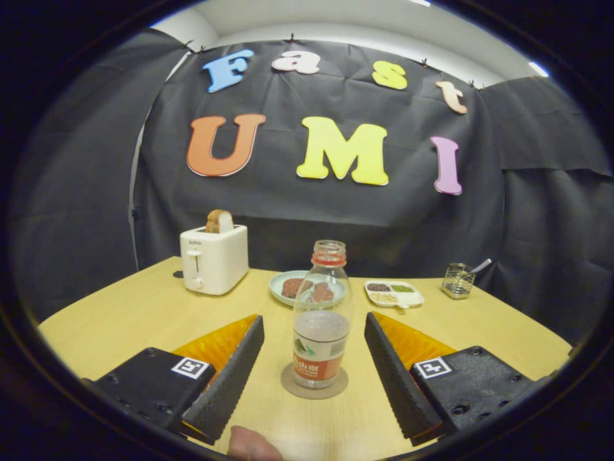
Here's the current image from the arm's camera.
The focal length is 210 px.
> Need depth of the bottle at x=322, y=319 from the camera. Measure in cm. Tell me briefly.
16.6 cm or so.
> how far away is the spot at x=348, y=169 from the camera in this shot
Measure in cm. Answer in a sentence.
I'd estimate 73.8 cm.
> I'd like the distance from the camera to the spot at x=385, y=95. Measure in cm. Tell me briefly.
70.5 cm or so.
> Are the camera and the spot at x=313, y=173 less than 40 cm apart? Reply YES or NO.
NO
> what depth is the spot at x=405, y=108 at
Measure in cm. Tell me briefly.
71.1 cm, roughly.
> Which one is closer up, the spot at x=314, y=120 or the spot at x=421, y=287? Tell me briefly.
The spot at x=421, y=287, I think.
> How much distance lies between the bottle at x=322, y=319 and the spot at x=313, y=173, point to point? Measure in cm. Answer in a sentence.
I'd say 66.0 cm.
